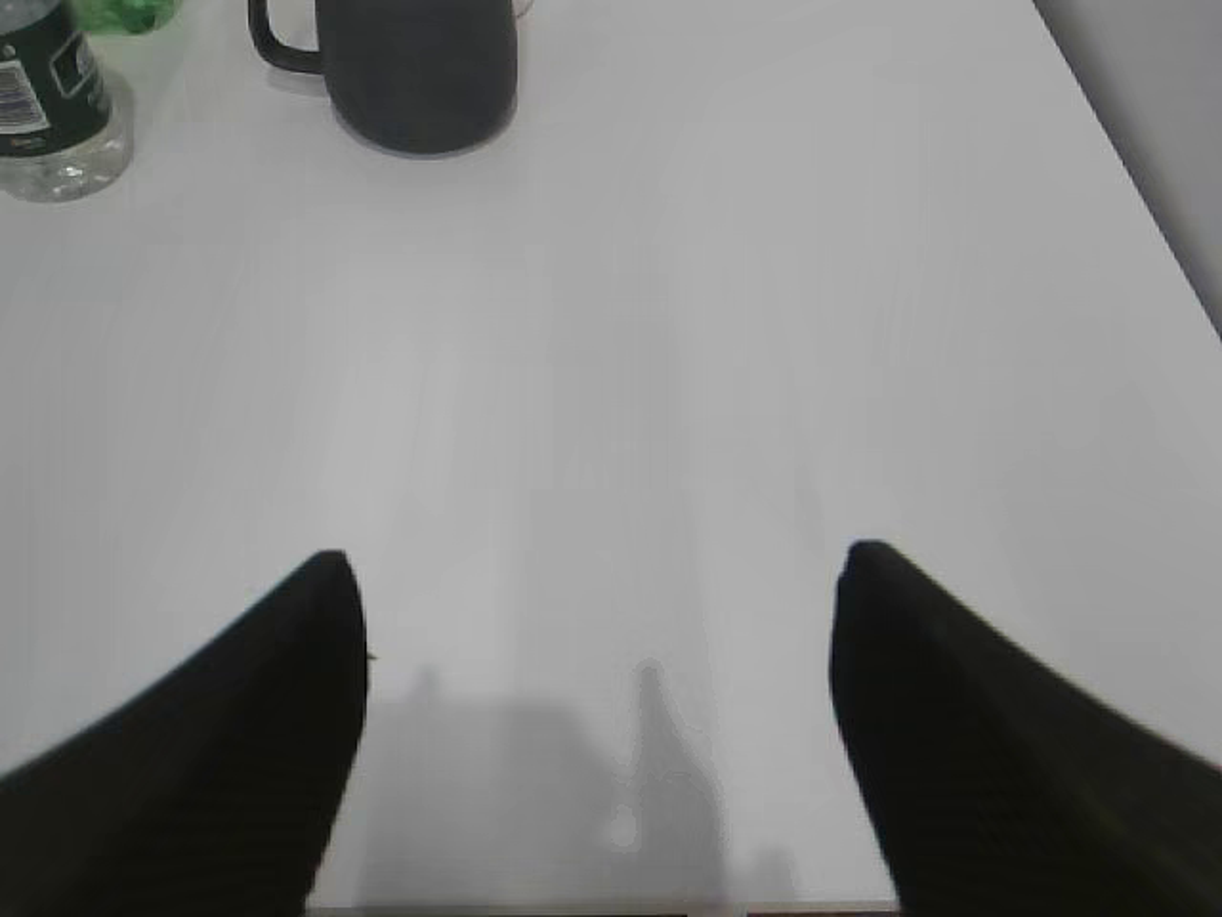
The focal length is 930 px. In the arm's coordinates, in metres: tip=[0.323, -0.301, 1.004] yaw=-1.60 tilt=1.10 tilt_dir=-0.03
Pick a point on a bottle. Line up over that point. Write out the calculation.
Bottle: pixel (65, 134)
Spot straight below the gripper: (601, 909)
Error right in the picture ≈ -0.210 m
Error up in the picture ≈ 0.274 m
Picture right, in the arm's axes = (cos(yaw), sin(yaw)) = (cos(-1.60), sin(-1.60)) = (-0.029, -1.000)
Picture up, in the arm's axes = (-sin(yaw), cos(yaw)) = (1.000, -0.029)
Move = error right × picture right + error up × picture up = -0.210 × (-0.029, -1.000) + 0.274 × (1.000, -0.029) = (0.280, 0.202) m
Goal = tip + move = (0.323, -0.301) + (0.280, 0.202) = (0.603, -0.099) m
Length of the move = √(0.280² + 0.202²) = 0.345 m
Lined up already (within 0.02 m)? 0.345 ≥ 0.02, so no
